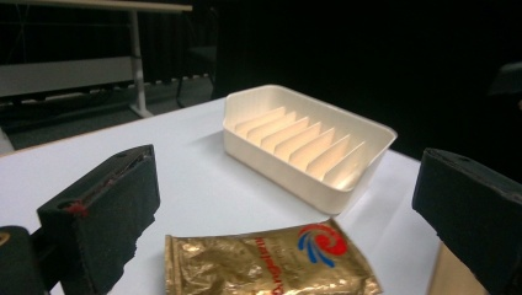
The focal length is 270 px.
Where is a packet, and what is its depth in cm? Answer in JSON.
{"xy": [303, 259], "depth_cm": 25.9}
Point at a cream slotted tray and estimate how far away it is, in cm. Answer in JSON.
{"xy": [309, 144], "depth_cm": 38.0}
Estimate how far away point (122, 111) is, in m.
1.917
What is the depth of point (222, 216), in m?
0.325
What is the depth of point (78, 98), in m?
1.981
